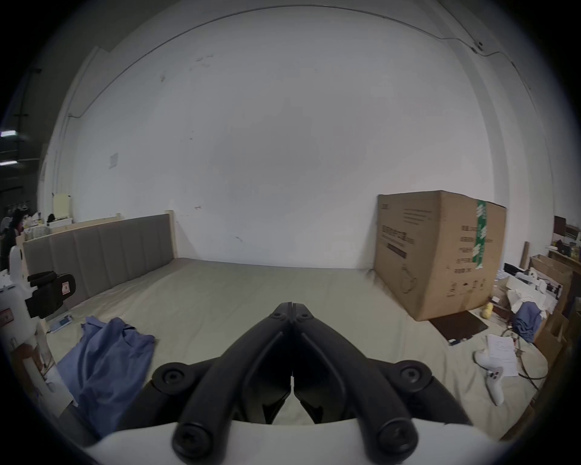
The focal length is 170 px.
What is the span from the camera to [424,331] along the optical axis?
0.428 meters

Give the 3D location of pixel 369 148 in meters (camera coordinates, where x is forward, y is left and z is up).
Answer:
(0.965, -0.519, 0.549)

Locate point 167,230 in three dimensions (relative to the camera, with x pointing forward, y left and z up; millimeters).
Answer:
(1106, 940, 18)

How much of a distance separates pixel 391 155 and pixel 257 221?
1.017 meters

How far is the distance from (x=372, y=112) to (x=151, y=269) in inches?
72.97

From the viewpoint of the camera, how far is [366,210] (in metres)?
1.042

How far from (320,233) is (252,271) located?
492mm

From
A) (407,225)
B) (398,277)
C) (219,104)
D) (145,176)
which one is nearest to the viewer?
(407,225)

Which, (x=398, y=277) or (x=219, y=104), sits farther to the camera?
(x=219, y=104)

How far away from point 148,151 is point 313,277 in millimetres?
1739

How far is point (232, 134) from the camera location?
40.61 inches

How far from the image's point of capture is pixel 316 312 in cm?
61.9

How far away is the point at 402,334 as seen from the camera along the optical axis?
44.0 centimetres

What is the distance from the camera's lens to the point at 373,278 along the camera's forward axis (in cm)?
92.3

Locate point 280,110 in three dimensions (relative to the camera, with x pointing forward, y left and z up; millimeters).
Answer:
(975, 64, 822)

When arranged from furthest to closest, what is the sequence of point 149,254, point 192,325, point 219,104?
point 219,104 > point 149,254 > point 192,325

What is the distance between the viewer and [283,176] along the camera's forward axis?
1.056 meters

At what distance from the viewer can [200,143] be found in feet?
3.476

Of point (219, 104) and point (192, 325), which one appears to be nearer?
point (192, 325)

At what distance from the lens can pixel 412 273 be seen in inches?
23.41

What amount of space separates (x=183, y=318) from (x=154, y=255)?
72.5 cm

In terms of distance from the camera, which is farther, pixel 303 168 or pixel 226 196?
pixel 226 196

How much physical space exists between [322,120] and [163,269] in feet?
4.703
